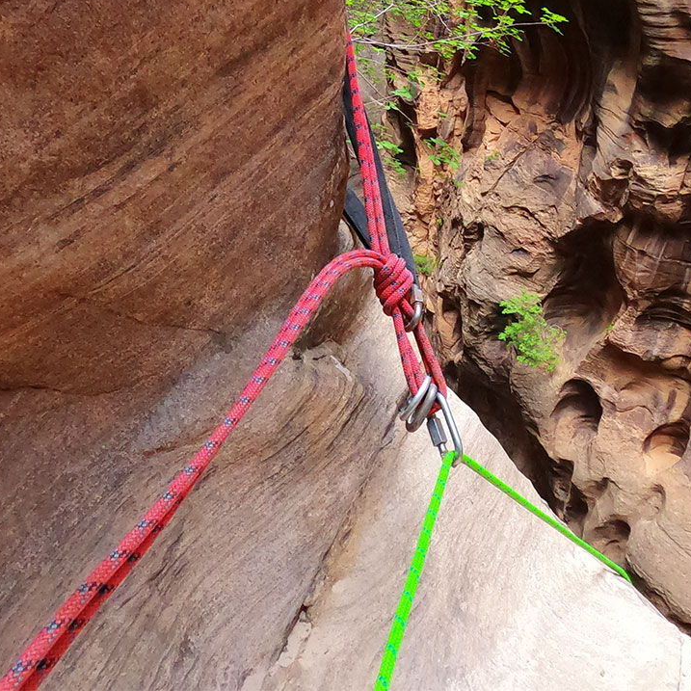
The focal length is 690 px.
The z-distance from the camera to the silver carabiner at 450,429 is 586 mm.
Along the optical axis, point 274,146 is offset behind point 154,100 by 106 mm.
Going straight from the silver carabiner at 450,429 to point 154,100 covers 352 mm.
Taking depth into account, point 236,471 and point 274,146 are 298 mm apart.
In camera coordinates, point 88,404 has a depth of 555 mm.
